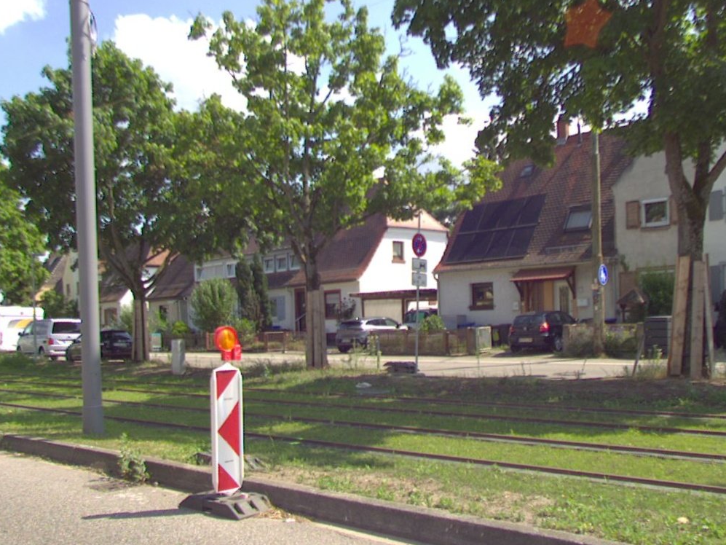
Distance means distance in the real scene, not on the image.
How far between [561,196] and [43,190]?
21246mm

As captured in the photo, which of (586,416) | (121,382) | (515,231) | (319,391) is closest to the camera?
(586,416)

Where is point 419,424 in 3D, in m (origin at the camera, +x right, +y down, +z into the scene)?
(0.86, 2.27, 11.06)

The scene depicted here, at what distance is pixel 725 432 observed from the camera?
9.36 m

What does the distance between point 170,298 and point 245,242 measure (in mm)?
22222

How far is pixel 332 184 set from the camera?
62.6ft

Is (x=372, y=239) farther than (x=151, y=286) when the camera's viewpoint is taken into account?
Yes

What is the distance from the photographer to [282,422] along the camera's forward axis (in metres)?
11.6

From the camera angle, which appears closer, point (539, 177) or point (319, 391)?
point (319, 391)

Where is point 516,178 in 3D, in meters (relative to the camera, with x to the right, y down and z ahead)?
(7.43, -4.37, 35.56)

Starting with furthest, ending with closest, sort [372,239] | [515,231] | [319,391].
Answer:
[372,239] > [515,231] > [319,391]

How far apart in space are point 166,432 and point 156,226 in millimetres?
14792

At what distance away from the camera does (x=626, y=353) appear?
72.9 ft

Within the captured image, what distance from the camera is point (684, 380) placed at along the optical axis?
13.4 m

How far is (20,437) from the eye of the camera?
9.86 meters

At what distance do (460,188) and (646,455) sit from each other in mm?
14316

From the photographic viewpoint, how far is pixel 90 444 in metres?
9.17

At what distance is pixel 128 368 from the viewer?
1066 inches

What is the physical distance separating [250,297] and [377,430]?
100.0 ft

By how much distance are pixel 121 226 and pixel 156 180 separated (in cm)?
793

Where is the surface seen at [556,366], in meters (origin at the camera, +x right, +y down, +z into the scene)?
(5.85, 2.75, 21.79)

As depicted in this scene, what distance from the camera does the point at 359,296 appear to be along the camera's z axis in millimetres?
37899

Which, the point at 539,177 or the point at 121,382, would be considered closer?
the point at 121,382
